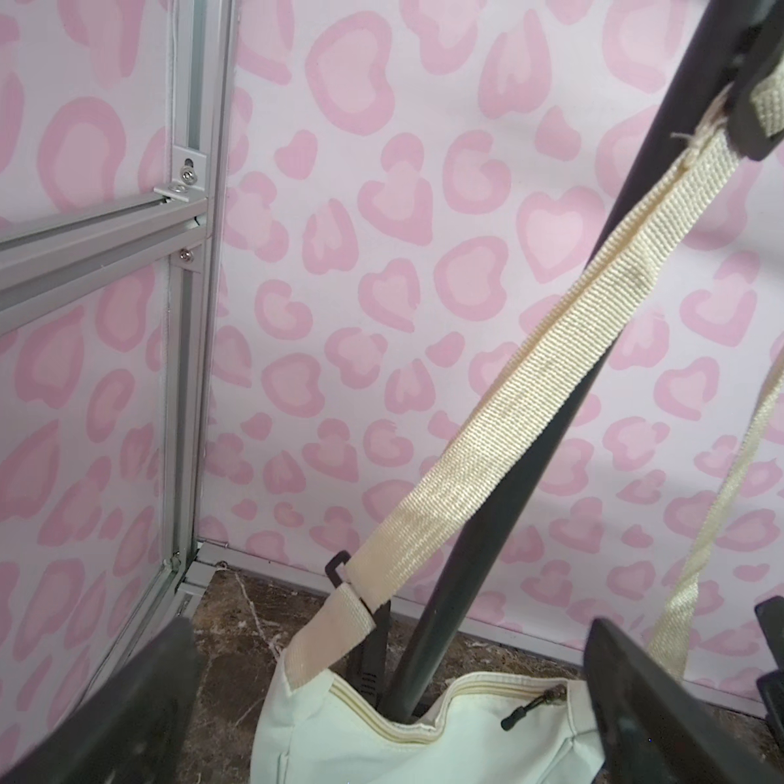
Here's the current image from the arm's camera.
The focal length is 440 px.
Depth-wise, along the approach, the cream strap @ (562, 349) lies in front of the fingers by 0.08 meters.
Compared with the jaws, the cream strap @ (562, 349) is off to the right.
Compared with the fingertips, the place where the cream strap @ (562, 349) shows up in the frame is higher.
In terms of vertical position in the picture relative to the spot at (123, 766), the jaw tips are further up.
